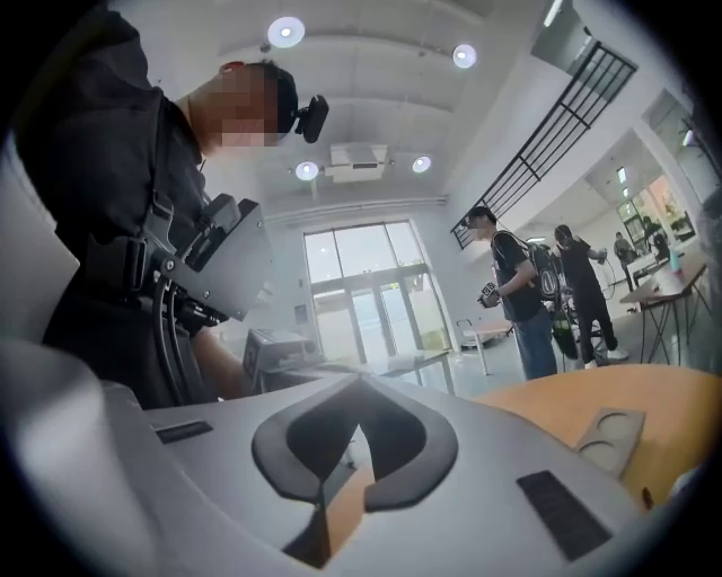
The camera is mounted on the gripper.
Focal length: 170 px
In camera coordinates, point <326, 211> has a depth of 19.9 feet.
From point <371, 183> to point <346, 283> it is 14.5 feet.
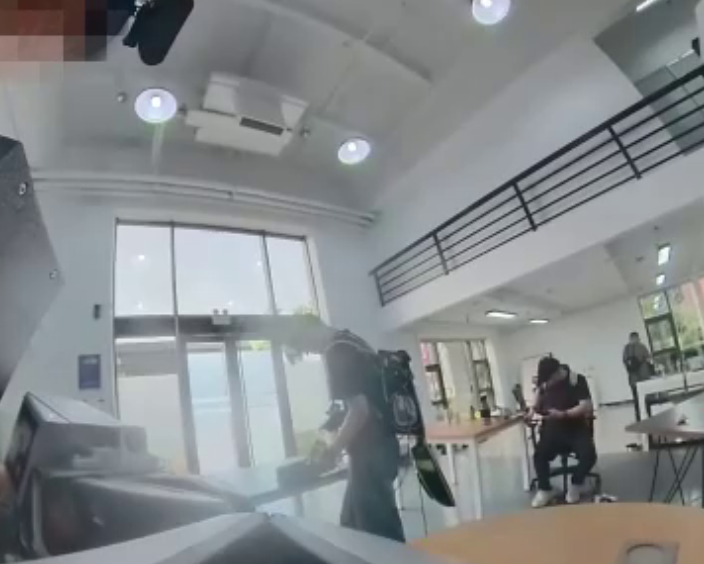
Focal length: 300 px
In camera coordinates, point <265, 200> has a depth of 22.2 feet.
From point <265, 200> to point <378, 240> it is 10.7 feet.
